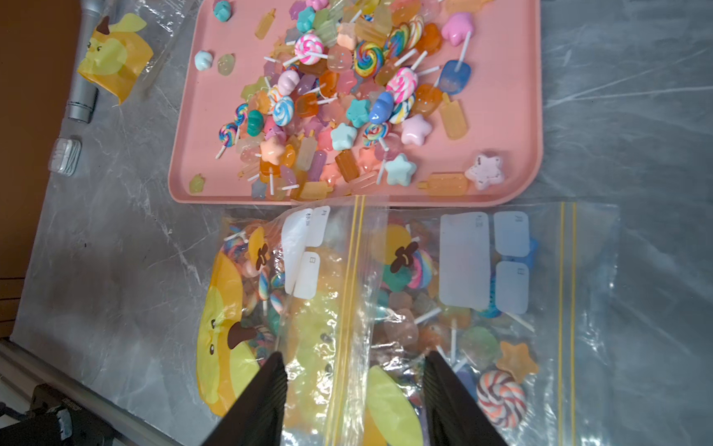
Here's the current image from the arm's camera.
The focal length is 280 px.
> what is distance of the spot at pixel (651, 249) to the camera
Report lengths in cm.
15.5
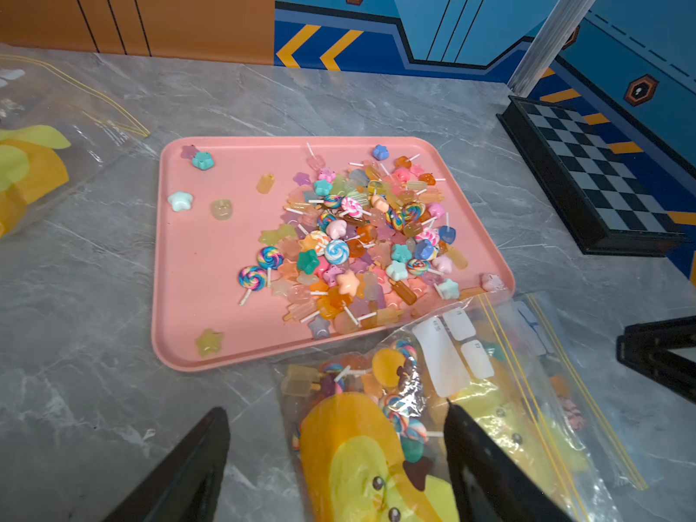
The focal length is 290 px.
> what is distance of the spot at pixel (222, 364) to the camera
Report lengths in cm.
23.1
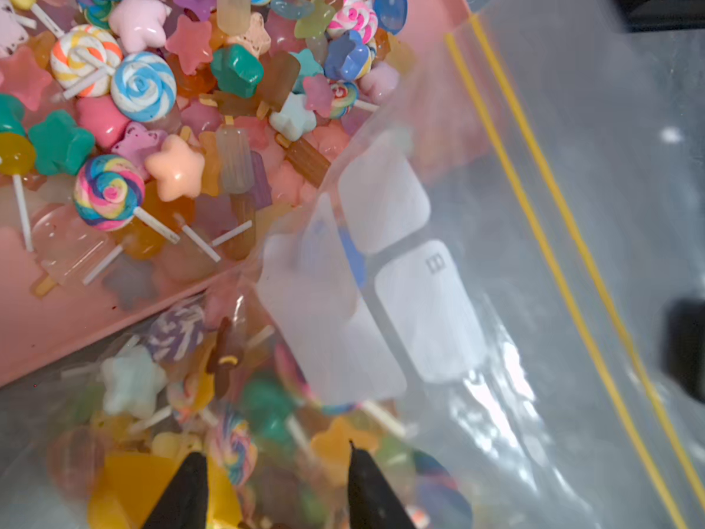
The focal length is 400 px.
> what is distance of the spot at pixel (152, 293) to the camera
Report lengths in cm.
15.3
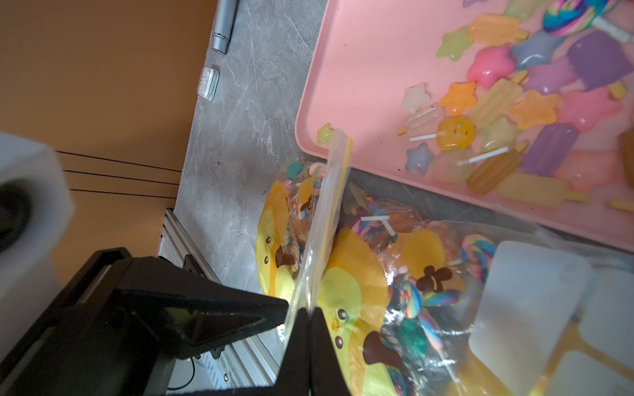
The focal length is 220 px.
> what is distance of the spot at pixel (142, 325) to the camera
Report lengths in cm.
11.4
